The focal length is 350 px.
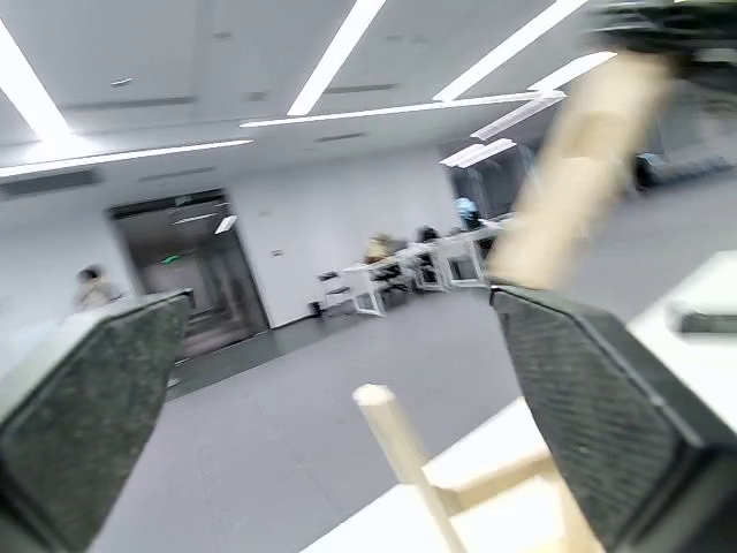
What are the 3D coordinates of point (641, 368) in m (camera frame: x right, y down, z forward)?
(0.052, 0.015, 0.064)

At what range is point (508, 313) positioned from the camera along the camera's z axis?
0.320 ft

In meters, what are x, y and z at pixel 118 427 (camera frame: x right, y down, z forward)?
(-0.054, 0.032, 0.078)

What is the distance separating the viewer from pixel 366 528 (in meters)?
0.435

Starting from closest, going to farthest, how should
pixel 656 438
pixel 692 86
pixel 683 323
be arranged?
pixel 656 438 < pixel 692 86 < pixel 683 323

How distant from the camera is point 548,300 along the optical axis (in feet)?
0.270

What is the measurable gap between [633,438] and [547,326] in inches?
1.02

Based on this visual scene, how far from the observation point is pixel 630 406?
0.208ft

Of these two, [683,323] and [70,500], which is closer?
[70,500]

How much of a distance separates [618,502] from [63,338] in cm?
11.6

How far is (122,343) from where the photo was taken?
78 mm

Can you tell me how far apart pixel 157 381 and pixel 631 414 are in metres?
0.102

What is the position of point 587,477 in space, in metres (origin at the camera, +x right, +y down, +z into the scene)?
(0.049, 0.041, 0.076)

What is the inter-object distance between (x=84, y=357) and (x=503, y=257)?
0.584ft

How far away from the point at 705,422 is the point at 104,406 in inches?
4.42

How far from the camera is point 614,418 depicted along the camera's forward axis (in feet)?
0.220

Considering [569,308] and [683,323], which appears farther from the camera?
[683,323]

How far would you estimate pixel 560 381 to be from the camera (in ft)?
0.260

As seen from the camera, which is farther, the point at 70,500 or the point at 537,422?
the point at 537,422

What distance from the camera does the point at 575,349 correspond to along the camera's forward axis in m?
0.073

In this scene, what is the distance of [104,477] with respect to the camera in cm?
7.6

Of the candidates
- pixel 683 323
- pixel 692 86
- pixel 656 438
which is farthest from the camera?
pixel 683 323
